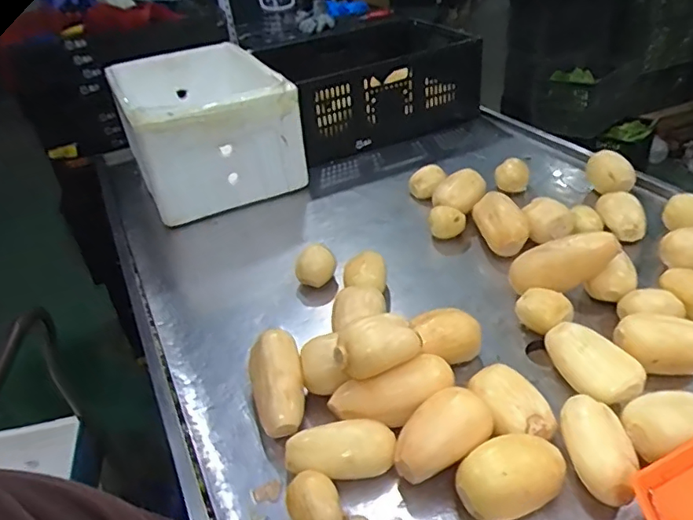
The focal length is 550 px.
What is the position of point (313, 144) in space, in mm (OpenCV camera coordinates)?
(-82, -291, 1380)

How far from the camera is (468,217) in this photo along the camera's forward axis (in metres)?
1.11

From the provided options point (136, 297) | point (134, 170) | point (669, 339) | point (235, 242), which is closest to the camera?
point (669, 339)

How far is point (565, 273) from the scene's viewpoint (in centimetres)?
86.4

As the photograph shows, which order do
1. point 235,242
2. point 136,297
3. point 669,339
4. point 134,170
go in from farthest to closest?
point 134,170, point 235,242, point 136,297, point 669,339

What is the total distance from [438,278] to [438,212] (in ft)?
0.52

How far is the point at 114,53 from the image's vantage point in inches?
52.81

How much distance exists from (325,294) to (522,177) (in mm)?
542

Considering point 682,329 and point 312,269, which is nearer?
point 682,329

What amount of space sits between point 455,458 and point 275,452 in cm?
24.6

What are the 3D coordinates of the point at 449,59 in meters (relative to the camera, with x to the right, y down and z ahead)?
(0.279, -0.543, 1.475)

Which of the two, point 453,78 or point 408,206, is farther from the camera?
point 453,78

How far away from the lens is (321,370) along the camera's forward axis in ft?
2.52

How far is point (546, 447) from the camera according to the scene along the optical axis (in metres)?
0.62

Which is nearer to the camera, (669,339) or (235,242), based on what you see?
(669,339)

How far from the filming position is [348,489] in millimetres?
680

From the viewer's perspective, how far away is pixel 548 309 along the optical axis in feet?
2.69

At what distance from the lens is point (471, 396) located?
664mm

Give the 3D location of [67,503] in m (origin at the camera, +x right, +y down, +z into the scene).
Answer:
(-0.099, 0.086, 0.193)

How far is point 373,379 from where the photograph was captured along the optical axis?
0.71 meters

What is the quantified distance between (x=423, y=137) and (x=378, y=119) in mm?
141

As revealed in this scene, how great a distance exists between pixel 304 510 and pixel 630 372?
440mm

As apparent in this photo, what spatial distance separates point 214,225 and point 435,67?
73.9 centimetres
